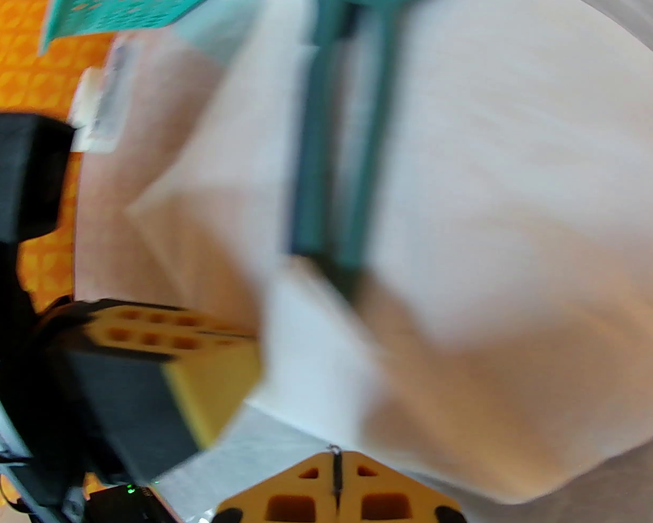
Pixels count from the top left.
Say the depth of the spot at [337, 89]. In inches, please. 4.1
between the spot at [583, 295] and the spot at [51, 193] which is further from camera spot at [51, 193]
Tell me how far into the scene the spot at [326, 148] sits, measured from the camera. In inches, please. 4.1
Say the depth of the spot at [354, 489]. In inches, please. 2.6
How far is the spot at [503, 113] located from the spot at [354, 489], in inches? 3.7
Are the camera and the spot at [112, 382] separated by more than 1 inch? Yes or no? Yes
